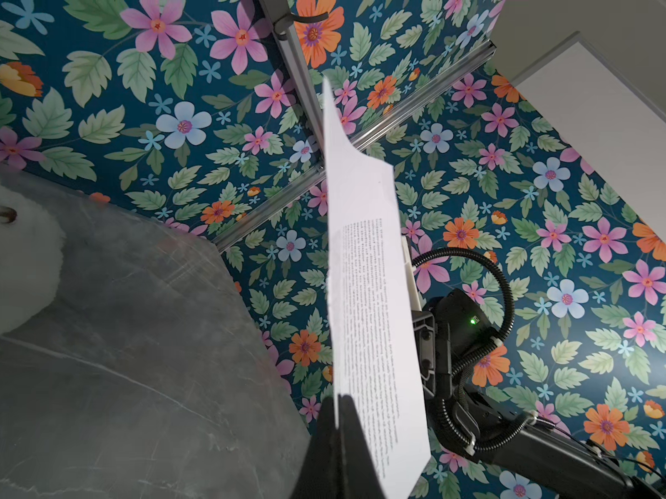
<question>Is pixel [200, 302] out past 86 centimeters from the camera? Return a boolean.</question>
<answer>False</answer>
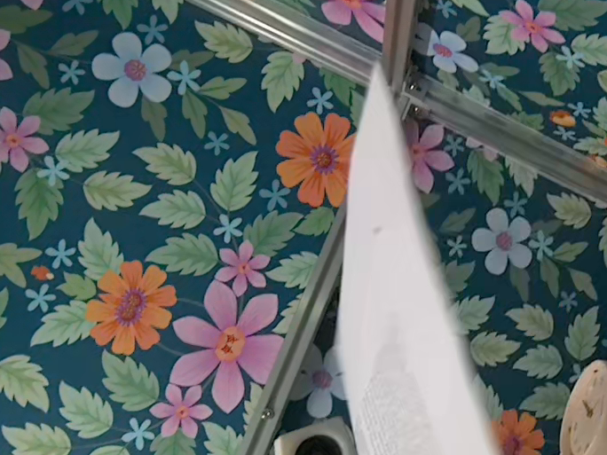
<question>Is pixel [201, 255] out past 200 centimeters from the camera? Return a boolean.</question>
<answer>False</answer>
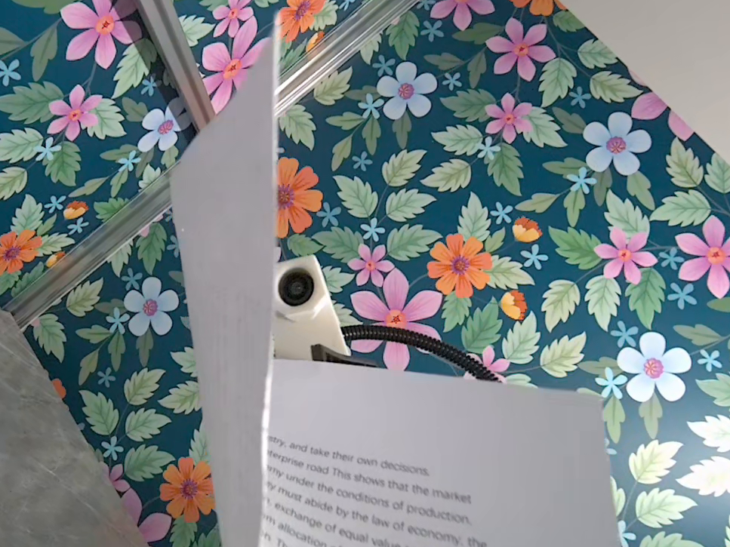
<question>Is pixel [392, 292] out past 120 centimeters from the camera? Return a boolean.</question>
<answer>False</answer>
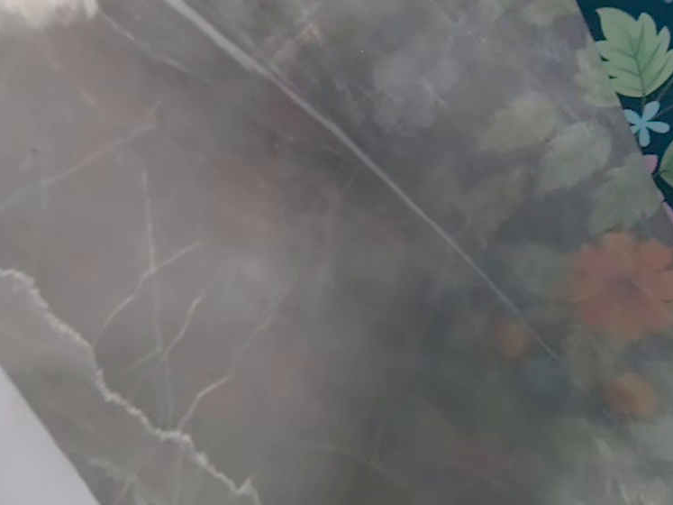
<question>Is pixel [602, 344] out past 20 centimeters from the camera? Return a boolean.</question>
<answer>True</answer>
